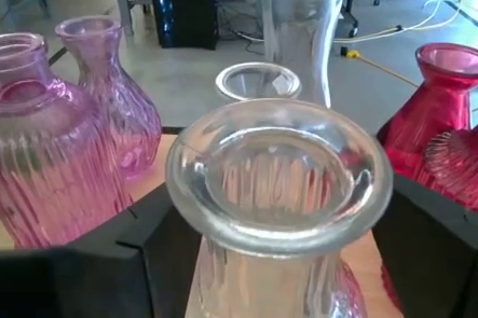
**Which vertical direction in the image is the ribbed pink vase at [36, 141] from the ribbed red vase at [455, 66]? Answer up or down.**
down

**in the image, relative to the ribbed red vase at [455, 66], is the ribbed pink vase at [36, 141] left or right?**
left

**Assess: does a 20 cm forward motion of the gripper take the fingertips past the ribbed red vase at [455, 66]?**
yes

